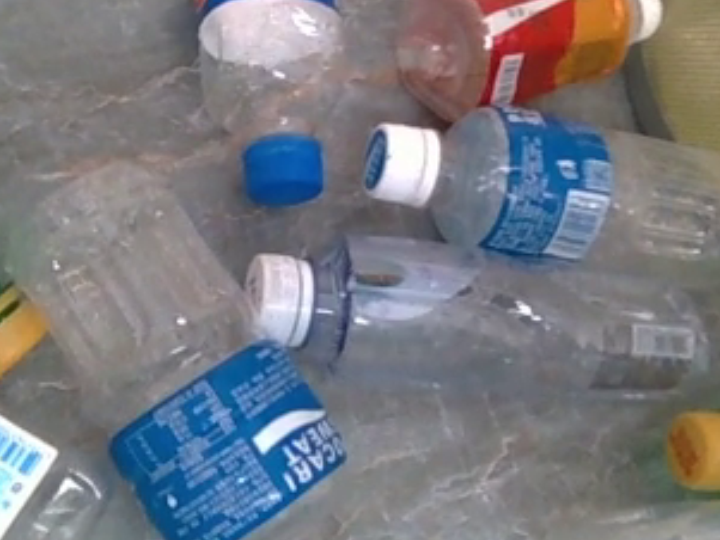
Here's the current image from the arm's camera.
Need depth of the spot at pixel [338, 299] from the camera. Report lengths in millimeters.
326

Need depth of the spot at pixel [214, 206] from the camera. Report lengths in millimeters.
370

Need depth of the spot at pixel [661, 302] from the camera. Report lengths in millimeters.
371

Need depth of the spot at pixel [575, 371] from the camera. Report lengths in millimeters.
351

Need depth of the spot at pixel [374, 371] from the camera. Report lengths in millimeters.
335

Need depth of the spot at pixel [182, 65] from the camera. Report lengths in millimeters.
388

